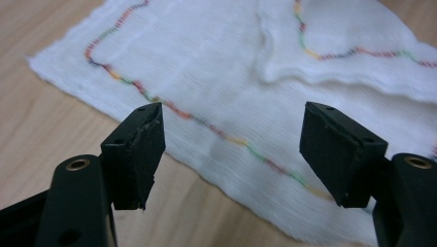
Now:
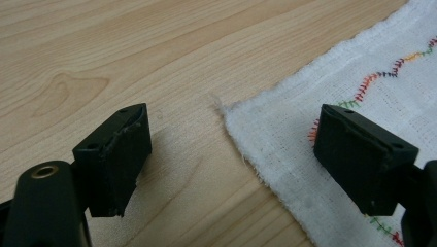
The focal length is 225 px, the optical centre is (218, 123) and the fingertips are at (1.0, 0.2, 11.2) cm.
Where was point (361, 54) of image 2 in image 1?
out of view
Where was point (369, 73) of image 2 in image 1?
[127, 8]
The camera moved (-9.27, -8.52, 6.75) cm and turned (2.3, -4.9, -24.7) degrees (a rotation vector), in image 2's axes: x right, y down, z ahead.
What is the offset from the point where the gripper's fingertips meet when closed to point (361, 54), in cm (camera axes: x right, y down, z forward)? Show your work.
Match in image 1: out of view, so can't triangulate
Estimated depth ≈ 13.3 cm
Right of the camera = (x − centre x) × depth / focal length = (361 − 218) × 13.3 / 225 = 8.5 cm
Down from the camera = (y − centre y) × depth / focal length = (54 − 123) × 13.3 / 225 = -4.1 cm
Offset = (right, down, depth) − fingertips = (8.5, -4.1, 13.3) − (1.0, 0.2, 11.2) = (7.5, -4.3, 2.1) cm
Between the fingers? no
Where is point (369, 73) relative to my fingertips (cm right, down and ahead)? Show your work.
Match in image 1: (127, 8)
Lens distortion: small
Without the rotation = (127, 8) rotated by (-2.3, 4.9, 24.7) degrees = (201, -1)
Shift in x = 201 − 369 = -168 px
Pixels from centre = 201 − 218 = -17 px
Depth = (focal length × move right − pixels from centre × move ahead) / shift = (225 × (-9.27) − (-17) × 6.75) / (-168) = (-2085.75 − (-114.75)) / (-168) = -1971 / (-168) = 11.7 cm
Right of the camera = (x − centre x) × depth / focal length = (369 − 218) × 11.7 / 225 = 7.9 cm
Down from the camera = (y − centre y) × depth / focal length = (73 − 123) × 11.7 / 225 = -2.6 cm
Offset = (right, down, depth) − fingertips = (7.9, -2.6, 11.7) − (1.0, 0.2, 11.2) = (6.9, -2.8, 0.5) cm
Between the fingers? no
